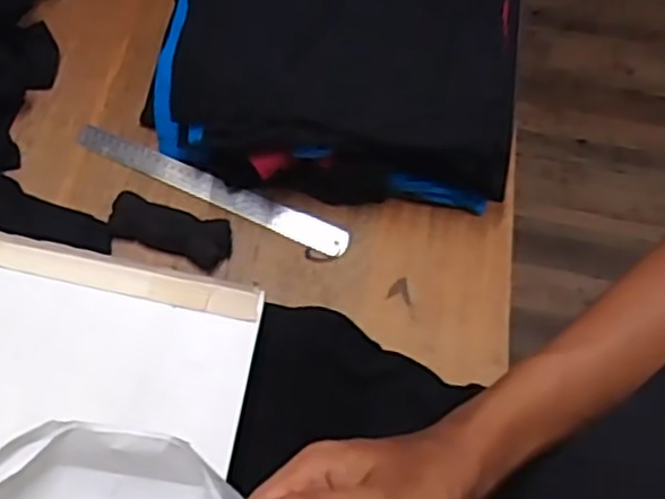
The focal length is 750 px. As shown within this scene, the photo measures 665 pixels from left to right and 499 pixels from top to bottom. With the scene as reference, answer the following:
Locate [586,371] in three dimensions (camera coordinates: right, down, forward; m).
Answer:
(0.136, 0.063, 0.438)

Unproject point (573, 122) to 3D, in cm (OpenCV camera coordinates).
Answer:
(56.2, -30.3, 180.2)

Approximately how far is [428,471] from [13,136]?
626 mm

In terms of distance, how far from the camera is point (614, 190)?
1750mm

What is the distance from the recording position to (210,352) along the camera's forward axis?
0.581 m

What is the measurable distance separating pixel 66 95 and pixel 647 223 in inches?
52.29

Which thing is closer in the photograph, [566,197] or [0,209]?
[0,209]

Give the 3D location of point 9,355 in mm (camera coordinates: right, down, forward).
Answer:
(-244, 79, 562)

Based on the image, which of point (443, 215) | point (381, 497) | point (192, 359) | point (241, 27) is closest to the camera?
point (381, 497)

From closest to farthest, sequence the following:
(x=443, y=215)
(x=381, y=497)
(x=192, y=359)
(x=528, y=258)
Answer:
(x=381, y=497)
(x=192, y=359)
(x=443, y=215)
(x=528, y=258)

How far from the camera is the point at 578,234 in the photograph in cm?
169.2

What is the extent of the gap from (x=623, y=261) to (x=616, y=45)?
591 millimetres

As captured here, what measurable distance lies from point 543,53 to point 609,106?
0.197 metres

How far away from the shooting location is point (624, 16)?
76.90 inches

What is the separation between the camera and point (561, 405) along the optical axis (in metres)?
0.434

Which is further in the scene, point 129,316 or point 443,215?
point 443,215

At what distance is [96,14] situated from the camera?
0.890 meters

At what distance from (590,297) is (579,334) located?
1277mm

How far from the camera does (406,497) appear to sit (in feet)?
1.294

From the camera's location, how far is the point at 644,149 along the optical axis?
180.3cm

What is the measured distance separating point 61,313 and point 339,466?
278mm

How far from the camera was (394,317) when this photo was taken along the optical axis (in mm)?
776

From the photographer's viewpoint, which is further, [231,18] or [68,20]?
[68,20]
